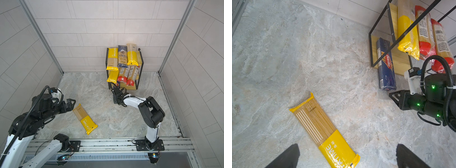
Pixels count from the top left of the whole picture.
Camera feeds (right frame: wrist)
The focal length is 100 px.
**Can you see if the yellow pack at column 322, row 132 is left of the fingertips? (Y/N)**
Y.

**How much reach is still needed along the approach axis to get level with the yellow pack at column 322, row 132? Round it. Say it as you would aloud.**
Eighteen centimetres.

